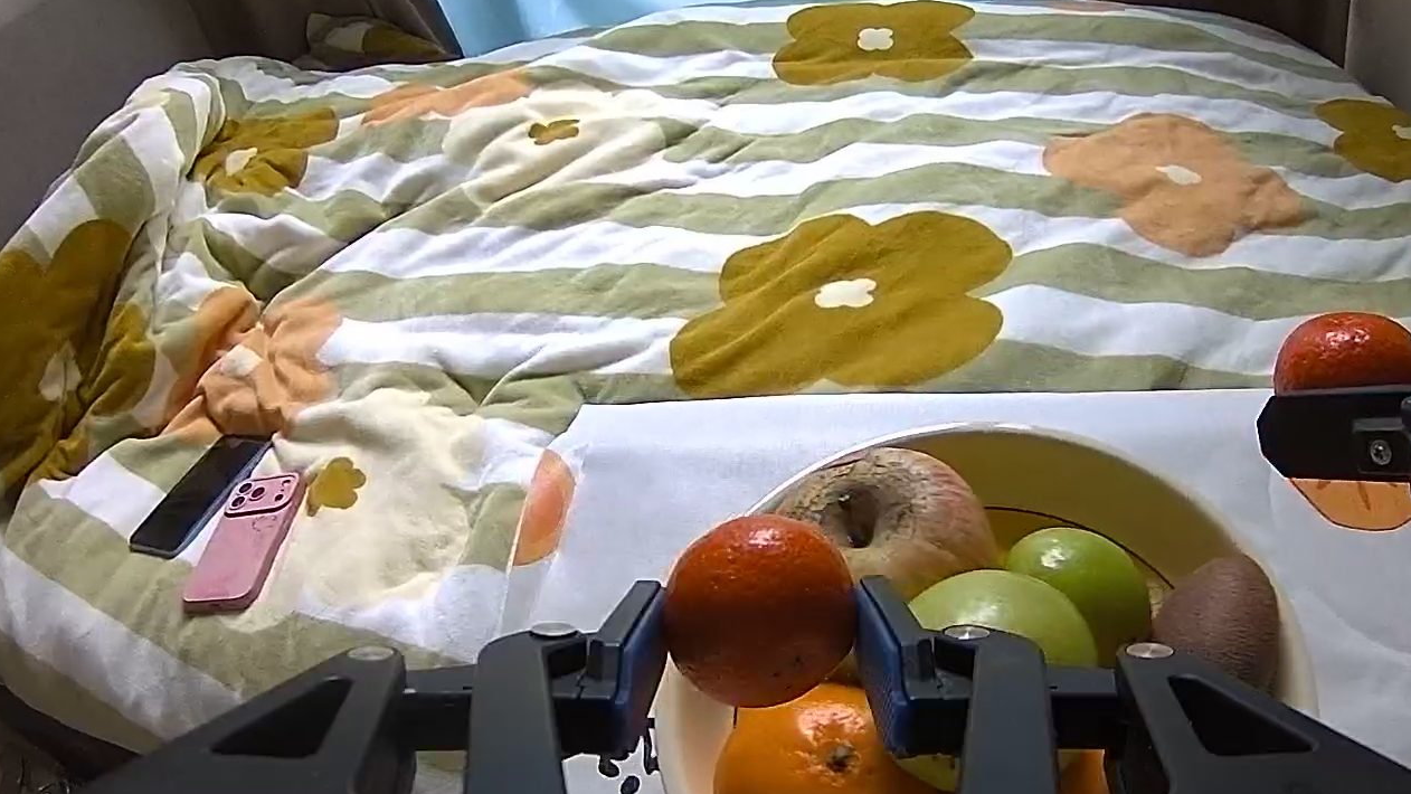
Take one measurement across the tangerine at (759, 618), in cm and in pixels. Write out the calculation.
Real size ≈ 3.4 cm
Endpoints: (759, 517), (759, 708)
Size in pixels = 708 - 517 = 191 px
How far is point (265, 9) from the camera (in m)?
1.275
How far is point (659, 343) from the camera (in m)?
0.692
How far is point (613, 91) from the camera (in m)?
1.027
